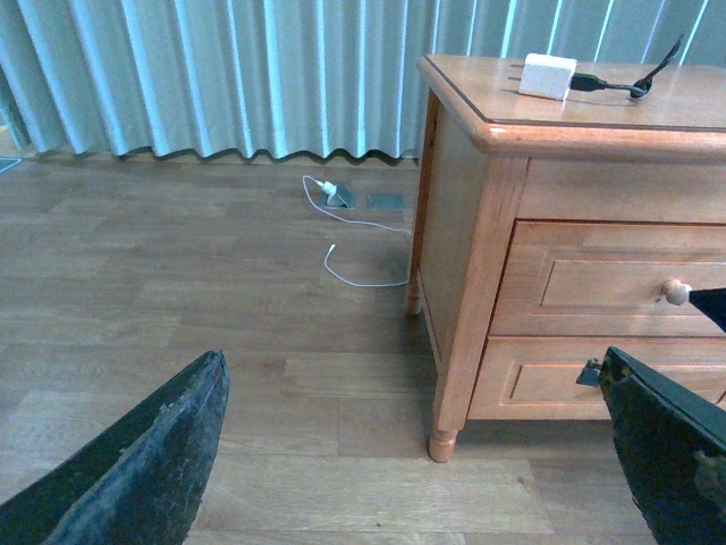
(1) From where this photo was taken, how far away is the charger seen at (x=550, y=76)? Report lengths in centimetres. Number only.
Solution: 44.4
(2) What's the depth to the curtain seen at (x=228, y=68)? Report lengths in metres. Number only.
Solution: 1.530
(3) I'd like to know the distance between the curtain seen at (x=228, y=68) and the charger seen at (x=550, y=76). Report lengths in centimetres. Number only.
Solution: 136.3
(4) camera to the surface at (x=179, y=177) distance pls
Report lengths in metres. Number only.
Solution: 1.565
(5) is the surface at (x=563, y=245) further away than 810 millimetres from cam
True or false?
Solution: False
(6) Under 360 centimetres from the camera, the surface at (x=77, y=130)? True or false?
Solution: True
